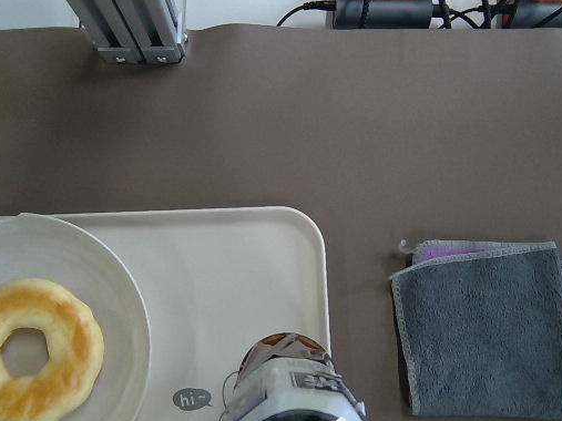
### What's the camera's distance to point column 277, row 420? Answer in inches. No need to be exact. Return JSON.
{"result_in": 7}

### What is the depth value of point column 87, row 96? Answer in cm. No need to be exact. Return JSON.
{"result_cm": 41}

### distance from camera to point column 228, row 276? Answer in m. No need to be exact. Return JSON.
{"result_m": 0.39}

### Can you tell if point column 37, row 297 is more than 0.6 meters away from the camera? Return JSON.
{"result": false}

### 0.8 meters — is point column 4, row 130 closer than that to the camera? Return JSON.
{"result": true}

